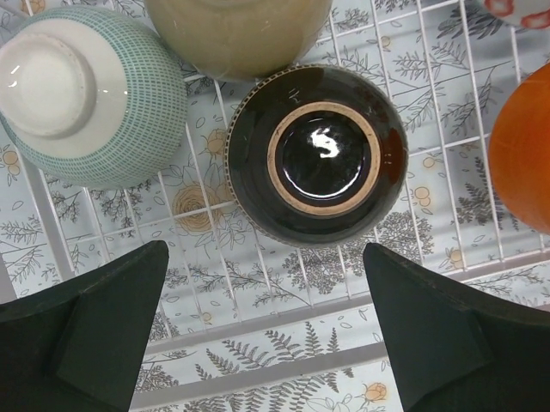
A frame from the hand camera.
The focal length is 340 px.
I need to move sideways to line up with the dark brown bowl at (318, 154), and the move is 2.6 cm to the right.
Measured at the fingertips, my distance to the cream bowl at (236, 34) is 10.6 cm.
The forward distance from the fingertips along the tool axis to the green-patterned bowl at (82, 94) is 6.4 cm.
To grasp the green-patterned bowl at (82, 94), the jaws have to slide left.
